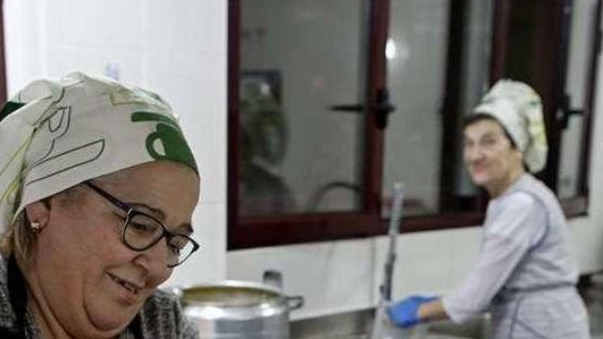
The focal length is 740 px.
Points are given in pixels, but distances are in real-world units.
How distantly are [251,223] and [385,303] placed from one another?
43cm

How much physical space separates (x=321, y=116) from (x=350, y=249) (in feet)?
1.86

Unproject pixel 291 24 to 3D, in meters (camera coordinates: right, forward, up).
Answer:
(-0.04, 2.97, 0.59)

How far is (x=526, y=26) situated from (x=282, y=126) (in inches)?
42.3

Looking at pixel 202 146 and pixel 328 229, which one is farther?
pixel 328 229

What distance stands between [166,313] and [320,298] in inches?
52.0

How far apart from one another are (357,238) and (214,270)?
0.64 meters

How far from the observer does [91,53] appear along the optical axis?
1.60m

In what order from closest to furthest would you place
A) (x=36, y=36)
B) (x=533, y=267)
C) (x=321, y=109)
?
(x=36, y=36) → (x=533, y=267) → (x=321, y=109)

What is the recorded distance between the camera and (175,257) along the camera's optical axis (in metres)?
0.88

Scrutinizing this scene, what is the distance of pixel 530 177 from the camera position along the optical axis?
6.93 ft

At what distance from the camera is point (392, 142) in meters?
2.69

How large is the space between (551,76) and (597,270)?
0.85 meters

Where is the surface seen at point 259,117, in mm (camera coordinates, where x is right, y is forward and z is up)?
(-145, 2528, 179)

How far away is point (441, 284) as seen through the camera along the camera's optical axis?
8.71 feet

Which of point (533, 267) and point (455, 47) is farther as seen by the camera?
point (455, 47)

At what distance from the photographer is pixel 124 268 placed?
843 mm

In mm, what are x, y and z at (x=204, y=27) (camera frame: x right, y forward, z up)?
(-235, 1778, 345)

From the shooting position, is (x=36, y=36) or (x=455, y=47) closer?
(x=36, y=36)

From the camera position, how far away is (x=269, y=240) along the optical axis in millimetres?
2136

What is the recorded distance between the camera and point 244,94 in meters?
2.45

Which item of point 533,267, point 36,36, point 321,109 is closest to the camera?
point 36,36

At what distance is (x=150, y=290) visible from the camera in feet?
2.89
